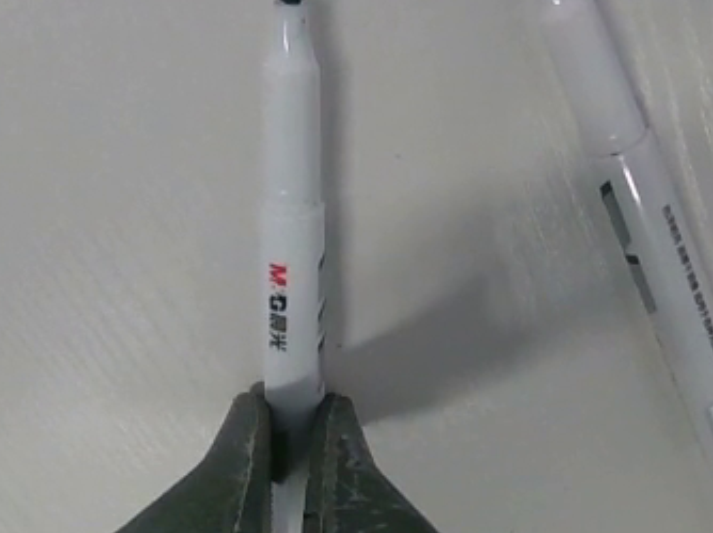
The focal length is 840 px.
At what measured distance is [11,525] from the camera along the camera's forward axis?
0.16m

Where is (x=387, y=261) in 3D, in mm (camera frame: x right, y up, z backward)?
(5, 1, -133)

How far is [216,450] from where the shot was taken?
0.11 m

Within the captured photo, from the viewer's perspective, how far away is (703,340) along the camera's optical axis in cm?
13.4

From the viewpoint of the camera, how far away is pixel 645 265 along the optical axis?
12.9 cm

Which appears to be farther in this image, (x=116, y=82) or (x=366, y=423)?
(x=366, y=423)

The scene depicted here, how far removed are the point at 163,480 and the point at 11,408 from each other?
0.099 feet

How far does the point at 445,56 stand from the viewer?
0.393 feet

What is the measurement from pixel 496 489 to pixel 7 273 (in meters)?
0.09

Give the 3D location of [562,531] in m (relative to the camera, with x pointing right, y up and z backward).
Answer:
(0.040, -0.051, -0.159)

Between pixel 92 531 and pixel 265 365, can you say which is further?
pixel 92 531

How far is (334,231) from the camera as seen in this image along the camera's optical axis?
13.1 cm

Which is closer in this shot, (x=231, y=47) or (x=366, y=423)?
(x=231, y=47)

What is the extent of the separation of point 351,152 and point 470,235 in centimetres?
2.3

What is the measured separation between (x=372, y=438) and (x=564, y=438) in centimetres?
3.4

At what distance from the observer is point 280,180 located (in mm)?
123

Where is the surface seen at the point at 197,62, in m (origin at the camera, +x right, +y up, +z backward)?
(-0.023, 0.029, -0.120)

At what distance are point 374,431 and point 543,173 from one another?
5.4cm

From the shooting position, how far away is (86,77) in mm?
121

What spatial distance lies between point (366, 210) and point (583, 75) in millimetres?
37

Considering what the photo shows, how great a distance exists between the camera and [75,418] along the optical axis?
0.15 m
